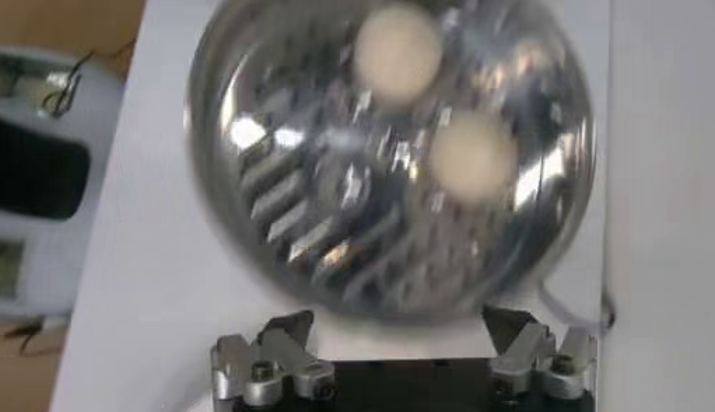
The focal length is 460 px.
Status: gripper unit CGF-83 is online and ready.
**Estimate the camera's range to the steamer at (259, 220). No need to be exact.**
Approximately 15 inches.

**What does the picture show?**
A robot gripper is in front of a shiny round metal vessel with slots and holes, holding two pale round items.

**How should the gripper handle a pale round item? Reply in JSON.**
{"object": "pale round item", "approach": "from above", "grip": "gentle, on opposite sides", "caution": "avoid hitting the metal rim"}

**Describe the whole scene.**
A shiny, round metal vessel with two pale round items in it sits on a white surface, blurred slightly. The dark and silver jaws of a gripper are at the bottom edge. At the left, part of a white and black object is visible over a brown surface.

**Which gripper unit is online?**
The gripper unit online is CGF-83.

